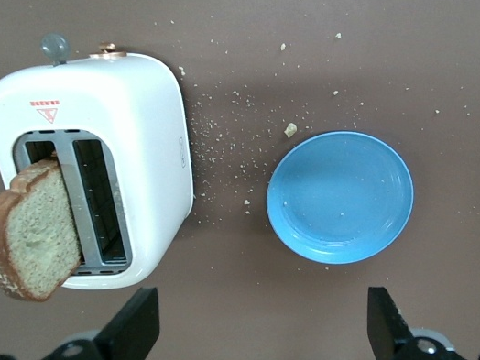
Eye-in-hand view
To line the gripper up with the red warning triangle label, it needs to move 189 millimetres to the left.
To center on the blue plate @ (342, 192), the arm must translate right.
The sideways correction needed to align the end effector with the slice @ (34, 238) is 199 millimetres to the left.
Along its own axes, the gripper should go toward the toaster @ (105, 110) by 142 millimetres to the left and 92 millimetres up.
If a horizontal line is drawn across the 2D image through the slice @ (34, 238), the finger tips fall below it.
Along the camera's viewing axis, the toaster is 297 millimetres out.
